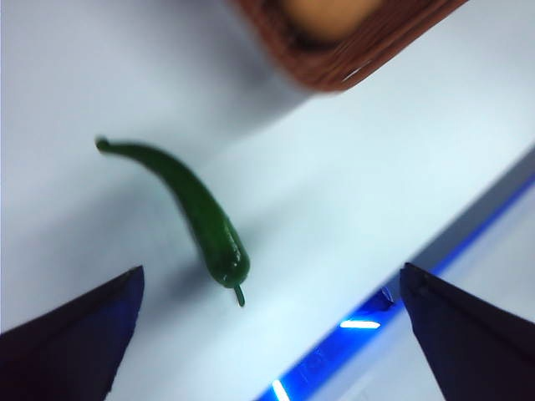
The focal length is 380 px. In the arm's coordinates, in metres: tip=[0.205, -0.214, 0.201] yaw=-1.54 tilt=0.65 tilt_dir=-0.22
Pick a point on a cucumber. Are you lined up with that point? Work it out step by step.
Cucumber: pixel (188, 210)
Spot straight below the gripper: (235, 293)
Error right in the image: about -0.038 m
Error up in the image: about 0.061 m
Image right, in the arm's axes = (cos(yaw), sin(yaw)) = (cos(-1.54), sin(-1.54)) = (0.031, -1.000)
Image up, in the arm's axes = (-sin(yaw), cos(yaw)) = (1.000, 0.031)
Move = error right * image right + error up * image up = -0.038 * (0.031, -1.000) + 0.061 * (1.000, 0.031) = (0.060, 0.040) m
Goal = tip + move = (0.205, -0.214) + (0.060, 0.040) = (0.265, -0.174) m
Distance to move = sqrt(0.060^2 + 0.040^2) = 0.072 m
Lined up (within 0.02 m)? 0.072 >= 0.02, so no
